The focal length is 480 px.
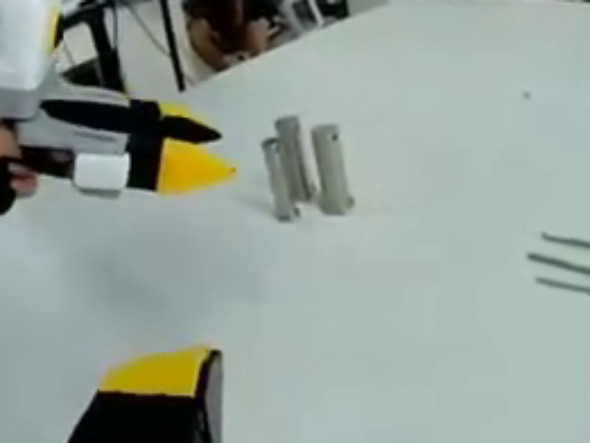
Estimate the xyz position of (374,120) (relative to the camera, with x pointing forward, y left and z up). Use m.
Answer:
(0.480, -0.081, 0.103)

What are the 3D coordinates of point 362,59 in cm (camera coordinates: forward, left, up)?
(66.7, -9.7, 23.6)

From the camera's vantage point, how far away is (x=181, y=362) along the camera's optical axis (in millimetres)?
142

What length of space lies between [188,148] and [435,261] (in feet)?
0.54

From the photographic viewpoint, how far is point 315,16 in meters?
2.54

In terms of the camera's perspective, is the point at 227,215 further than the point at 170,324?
Yes

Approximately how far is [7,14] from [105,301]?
19.6 cm

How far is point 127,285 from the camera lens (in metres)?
0.33

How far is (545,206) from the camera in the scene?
0.30 m

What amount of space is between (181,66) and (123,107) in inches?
78.13

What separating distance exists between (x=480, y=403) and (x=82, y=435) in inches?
6.66

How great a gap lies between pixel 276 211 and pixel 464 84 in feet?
1.00

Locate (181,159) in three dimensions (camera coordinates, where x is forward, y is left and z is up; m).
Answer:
(0.272, 0.066, 0.034)

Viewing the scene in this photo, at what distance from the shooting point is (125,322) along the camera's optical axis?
0.973ft

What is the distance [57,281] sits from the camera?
345 millimetres

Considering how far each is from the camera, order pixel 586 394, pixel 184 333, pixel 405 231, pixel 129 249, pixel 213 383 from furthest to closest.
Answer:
1. pixel 129 249
2. pixel 405 231
3. pixel 184 333
4. pixel 586 394
5. pixel 213 383

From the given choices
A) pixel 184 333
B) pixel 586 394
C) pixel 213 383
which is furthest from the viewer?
pixel 184 333

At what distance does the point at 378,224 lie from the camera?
0.33 m

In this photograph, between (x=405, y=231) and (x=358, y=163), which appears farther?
(x=358, y=163)

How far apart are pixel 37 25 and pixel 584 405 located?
32.5cm

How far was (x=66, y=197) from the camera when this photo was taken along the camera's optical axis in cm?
46.6

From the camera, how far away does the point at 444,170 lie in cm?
37.2

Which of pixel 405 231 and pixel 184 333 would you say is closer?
pixel 184 333
